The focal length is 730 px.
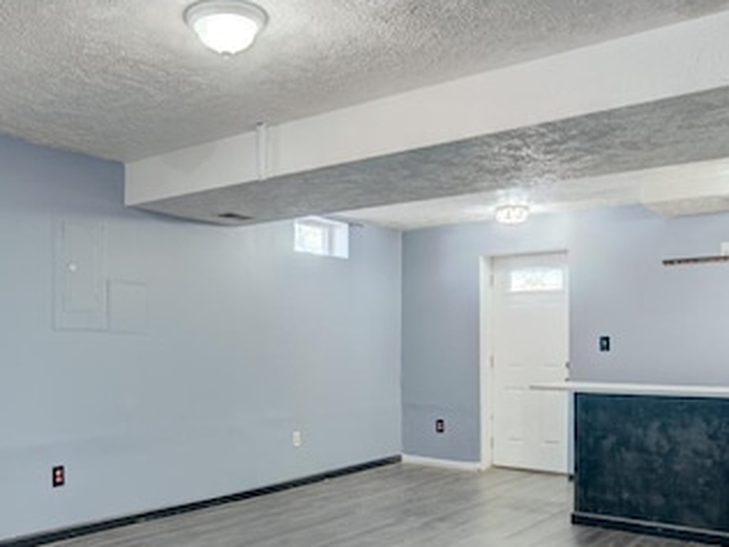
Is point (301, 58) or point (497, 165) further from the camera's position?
point (497, 165)

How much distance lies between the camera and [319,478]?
21.3ft

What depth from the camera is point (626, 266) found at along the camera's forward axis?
663cm

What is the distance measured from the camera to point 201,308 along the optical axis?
18.0 ft

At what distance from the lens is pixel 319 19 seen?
2865mm

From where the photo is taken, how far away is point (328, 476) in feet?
21.7

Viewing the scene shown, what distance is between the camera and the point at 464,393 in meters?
7.36

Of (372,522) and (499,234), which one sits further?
(499,234)

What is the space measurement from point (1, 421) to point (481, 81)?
128 inches

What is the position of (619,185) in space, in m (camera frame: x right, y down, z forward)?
(1.93, -0.65, 5.88)

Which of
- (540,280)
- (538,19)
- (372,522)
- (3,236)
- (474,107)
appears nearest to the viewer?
(538,19)

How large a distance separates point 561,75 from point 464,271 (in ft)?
14.2

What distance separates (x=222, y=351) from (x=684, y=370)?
3818mm

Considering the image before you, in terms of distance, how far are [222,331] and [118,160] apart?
5.11 feet

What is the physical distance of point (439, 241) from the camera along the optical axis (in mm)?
7699

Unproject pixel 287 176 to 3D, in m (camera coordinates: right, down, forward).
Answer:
(-0.45, -0.54, 4.14)

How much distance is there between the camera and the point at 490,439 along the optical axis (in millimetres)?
7349

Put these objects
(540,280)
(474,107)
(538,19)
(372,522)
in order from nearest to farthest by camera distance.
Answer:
(538,19) → (474,107) → (372,522) → (540,280)

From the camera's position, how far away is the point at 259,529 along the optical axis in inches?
188

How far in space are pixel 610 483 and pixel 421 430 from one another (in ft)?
9.18

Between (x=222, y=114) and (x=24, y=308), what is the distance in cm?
172

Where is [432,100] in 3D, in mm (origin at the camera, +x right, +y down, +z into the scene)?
(311, -820, 3616)
